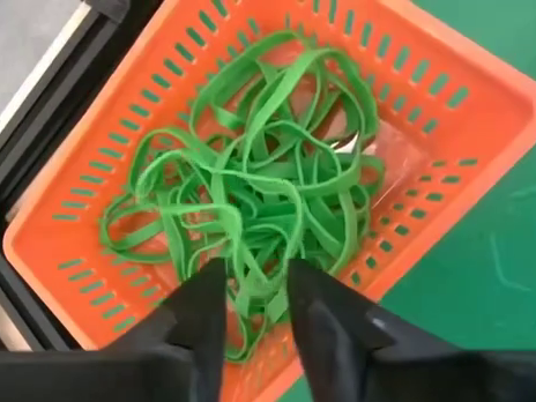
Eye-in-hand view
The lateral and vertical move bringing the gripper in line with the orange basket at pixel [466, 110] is 0.064 metres to the right and 0.046 metres up.
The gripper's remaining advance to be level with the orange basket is 0.019 metres.
